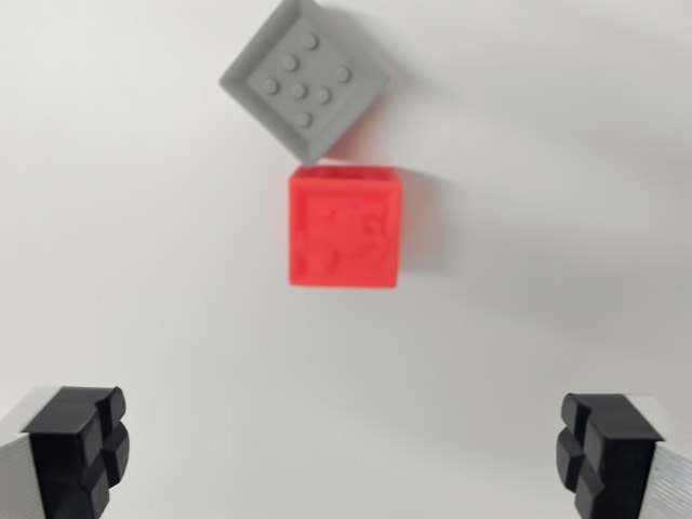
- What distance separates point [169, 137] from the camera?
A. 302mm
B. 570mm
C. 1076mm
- A.
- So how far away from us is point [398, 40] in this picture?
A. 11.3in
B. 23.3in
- A.
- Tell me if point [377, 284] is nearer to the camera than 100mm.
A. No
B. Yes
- A.
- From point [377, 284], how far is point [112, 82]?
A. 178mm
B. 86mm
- A.
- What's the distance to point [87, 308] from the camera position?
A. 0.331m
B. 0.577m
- A.
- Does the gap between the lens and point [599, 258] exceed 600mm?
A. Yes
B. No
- B.
